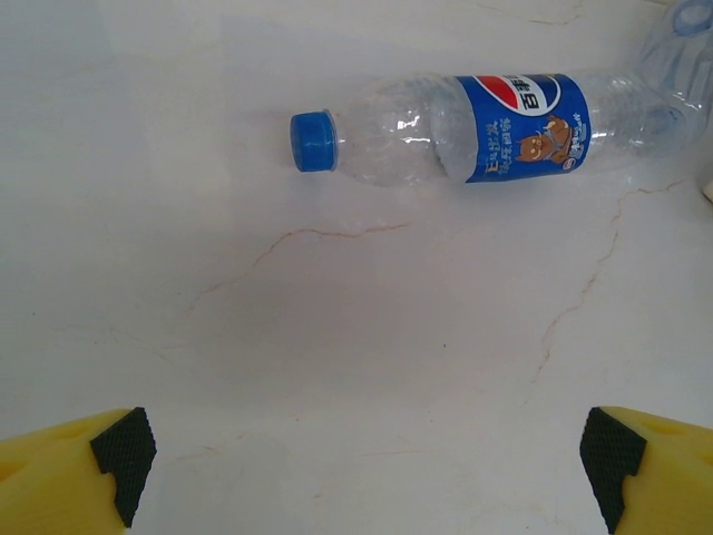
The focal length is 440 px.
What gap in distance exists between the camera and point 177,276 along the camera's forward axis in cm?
21.5

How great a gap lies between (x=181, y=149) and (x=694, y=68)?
13.39 inches

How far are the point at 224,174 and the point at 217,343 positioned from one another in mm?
96

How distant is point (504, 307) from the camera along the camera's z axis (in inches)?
9.79

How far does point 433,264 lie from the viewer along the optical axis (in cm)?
25.0

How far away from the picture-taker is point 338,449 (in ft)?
0.654

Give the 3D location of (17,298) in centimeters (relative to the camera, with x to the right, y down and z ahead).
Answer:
(-15.3, 1.4, 19.5)

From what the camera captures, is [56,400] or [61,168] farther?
[61,168]

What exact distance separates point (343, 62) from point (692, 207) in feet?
0.894

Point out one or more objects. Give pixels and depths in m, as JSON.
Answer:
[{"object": "blue-label bottle", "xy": [479, 128], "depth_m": 0.232}]

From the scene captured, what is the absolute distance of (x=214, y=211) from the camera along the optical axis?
234 mm

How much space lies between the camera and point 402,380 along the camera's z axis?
0.718 feet

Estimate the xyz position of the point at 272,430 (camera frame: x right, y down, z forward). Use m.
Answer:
(-0.038, 0.074, 0.197)

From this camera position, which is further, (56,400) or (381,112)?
(381,112)

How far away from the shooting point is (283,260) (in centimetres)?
23.1

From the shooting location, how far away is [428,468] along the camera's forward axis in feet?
0.671

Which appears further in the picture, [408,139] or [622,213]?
[622,213]

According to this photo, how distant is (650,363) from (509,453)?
110 mm
